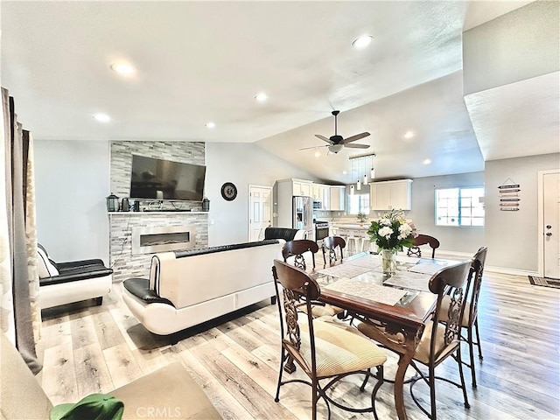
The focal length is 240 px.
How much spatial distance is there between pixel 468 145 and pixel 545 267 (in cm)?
283

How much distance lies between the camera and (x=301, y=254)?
2.52m

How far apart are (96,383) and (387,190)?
8.28 m

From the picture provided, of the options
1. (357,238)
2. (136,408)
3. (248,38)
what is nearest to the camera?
(136,408)

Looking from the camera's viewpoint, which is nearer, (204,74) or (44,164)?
(204,74)

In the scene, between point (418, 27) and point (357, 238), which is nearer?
point (418, 27)

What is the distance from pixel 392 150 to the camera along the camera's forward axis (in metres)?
6.15

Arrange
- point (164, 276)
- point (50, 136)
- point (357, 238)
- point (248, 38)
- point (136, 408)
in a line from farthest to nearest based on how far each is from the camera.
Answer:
point (357, 238) → point (50, 136) → point (164, 276) → point (248, 38) → point (136, 408)

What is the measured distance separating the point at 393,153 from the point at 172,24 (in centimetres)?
589

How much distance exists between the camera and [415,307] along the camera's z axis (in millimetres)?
1439

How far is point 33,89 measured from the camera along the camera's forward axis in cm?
236

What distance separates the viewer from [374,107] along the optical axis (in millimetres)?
4547

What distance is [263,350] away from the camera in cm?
237

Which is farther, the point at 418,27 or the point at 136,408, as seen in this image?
the point at 418,27

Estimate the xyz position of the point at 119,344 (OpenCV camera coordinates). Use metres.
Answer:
(-1.66, 1.39, 2.48)

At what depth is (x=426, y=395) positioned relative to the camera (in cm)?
179

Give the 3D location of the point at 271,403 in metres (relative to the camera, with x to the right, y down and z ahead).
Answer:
(-0.06, 1.38, 1.71)

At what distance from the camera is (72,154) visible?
438cm

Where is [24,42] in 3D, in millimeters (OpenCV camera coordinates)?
(-1820, -1192, 1711)

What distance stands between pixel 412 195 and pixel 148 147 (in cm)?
777

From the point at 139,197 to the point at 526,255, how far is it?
26.3ft

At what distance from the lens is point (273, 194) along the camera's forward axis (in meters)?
7.62

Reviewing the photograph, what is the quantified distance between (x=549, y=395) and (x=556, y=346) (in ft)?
3.18
